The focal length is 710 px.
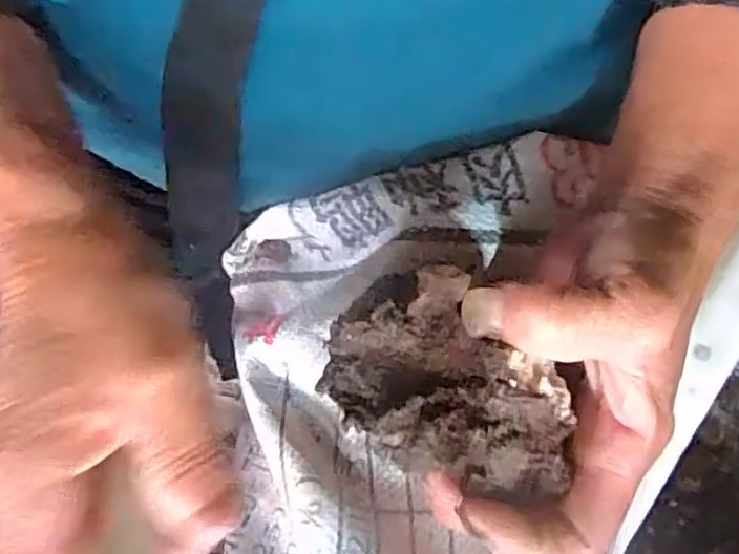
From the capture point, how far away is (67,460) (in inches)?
7.37

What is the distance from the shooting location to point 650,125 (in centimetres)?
25.9

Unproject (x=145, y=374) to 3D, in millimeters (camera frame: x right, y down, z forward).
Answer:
(-60, 26, 191)

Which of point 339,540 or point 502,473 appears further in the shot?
point 339,540

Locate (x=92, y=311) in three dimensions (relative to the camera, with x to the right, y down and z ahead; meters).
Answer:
(-0.074, 0.009, 0.192)

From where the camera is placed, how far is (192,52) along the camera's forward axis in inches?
10.06

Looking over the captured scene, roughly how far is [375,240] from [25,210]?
139 mm

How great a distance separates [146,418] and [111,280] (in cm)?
3.9

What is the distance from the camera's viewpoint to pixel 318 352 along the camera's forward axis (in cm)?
28.1

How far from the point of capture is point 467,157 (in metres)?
0.296

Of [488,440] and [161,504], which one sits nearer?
[161,504]

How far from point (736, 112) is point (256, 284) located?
0.716ft

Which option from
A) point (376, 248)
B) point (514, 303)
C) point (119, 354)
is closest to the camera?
point (119, 354)

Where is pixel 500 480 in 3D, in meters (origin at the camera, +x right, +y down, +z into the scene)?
(0.040, 0.062, 0.219)

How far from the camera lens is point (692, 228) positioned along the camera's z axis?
0.774 ft

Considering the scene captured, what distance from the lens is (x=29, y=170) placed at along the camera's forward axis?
0.670 ft

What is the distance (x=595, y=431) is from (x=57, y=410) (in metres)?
0.159

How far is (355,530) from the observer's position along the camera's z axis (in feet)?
0.823

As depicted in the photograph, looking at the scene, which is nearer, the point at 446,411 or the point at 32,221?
the point at 32,221

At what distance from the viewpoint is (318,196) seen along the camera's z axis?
301 millimetres

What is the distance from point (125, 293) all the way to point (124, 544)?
69 millimetres

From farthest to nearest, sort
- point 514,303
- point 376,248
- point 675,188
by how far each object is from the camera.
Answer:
point 376,248 → point 675,188 → point 514,303

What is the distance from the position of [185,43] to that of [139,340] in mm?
117
